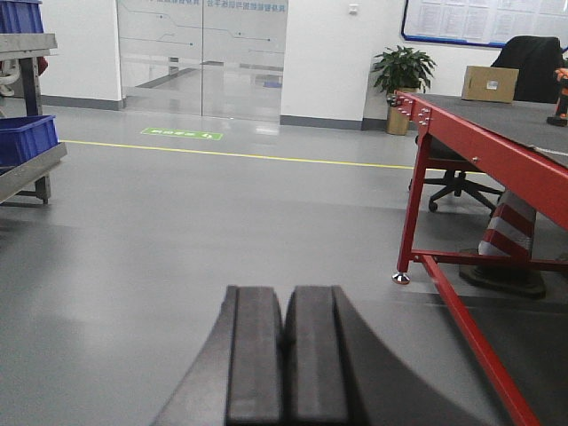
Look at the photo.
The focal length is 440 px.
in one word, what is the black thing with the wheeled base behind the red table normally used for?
sitting
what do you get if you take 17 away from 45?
taking 17 away from 45 leaves 28.
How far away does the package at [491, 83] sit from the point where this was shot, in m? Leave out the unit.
2.04
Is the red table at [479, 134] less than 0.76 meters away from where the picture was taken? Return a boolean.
False
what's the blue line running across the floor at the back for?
the line across the floor at the back is actually yellow, and the photo doesn't show what it's for.
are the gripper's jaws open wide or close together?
close together
